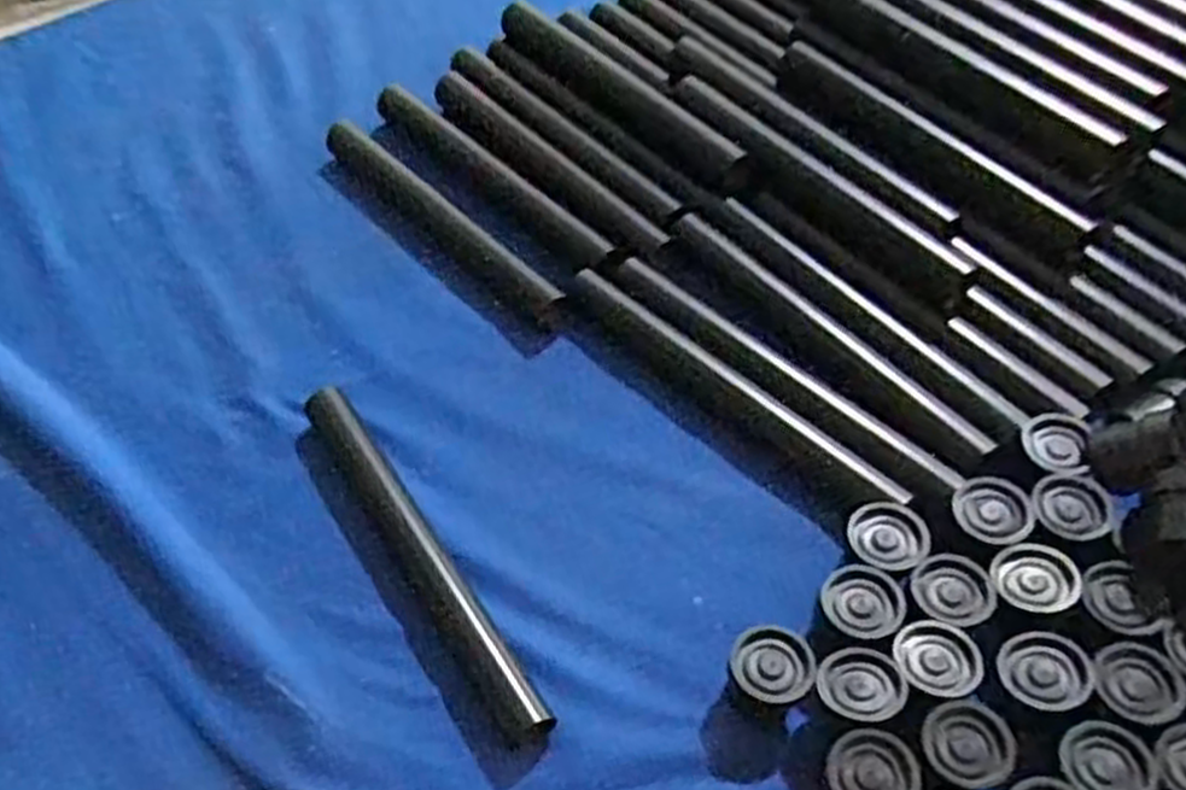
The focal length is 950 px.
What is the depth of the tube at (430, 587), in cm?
47.3
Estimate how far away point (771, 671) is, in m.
0.408
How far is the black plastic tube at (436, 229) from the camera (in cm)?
59.2
